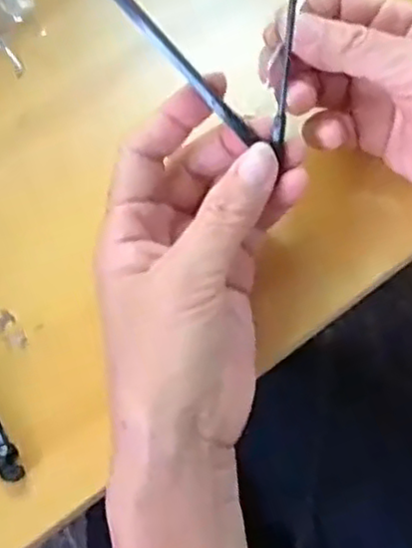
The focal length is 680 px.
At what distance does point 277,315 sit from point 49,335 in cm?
10.3

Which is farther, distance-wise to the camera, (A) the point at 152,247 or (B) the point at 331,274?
(B) the point at 331,274

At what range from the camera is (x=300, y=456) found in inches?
16.83

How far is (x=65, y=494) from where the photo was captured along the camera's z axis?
0.290 meters

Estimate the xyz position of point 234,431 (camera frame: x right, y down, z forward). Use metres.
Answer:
(0.011, 0.059, 0.260)

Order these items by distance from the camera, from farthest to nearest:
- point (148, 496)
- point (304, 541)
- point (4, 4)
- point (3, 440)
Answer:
point (304, 541), point (4, 4), point (3, 440), point (148, 496)

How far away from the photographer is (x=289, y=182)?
266 millimetres

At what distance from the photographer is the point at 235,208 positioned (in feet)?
0.833

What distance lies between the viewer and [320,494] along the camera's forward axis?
1.373 ft

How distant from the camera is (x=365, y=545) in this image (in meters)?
0.405

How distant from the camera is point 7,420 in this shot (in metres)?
0.296

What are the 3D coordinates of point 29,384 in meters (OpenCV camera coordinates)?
(-0.076, 0.047, 0.304)

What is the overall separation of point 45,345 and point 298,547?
0.201 m

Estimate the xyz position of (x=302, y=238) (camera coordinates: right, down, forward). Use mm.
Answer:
(45, -17, 315)

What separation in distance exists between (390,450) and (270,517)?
0.276ft

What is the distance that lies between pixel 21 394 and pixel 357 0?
0.222m

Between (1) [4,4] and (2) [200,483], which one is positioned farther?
(1) [4,4]

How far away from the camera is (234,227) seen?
25.4cm

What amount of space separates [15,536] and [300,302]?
0.495ft

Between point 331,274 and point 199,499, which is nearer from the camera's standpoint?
point 199,499

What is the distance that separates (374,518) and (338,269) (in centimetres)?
18.4

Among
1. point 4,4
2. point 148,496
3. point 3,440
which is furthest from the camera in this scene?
point 4,4

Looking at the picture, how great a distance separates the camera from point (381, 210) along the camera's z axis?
30.9 cm
